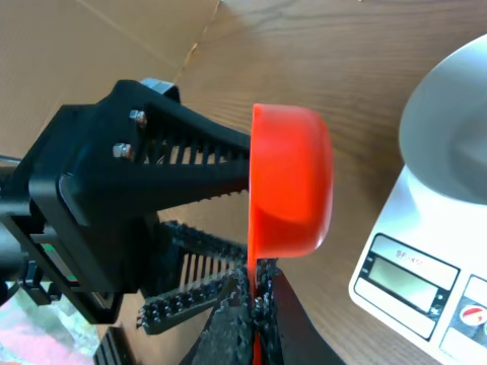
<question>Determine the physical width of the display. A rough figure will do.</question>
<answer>2 cm</answer>
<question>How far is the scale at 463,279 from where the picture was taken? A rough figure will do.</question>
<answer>22 cm</answer>
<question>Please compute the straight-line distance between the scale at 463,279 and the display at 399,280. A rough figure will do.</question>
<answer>4 cm</answer>
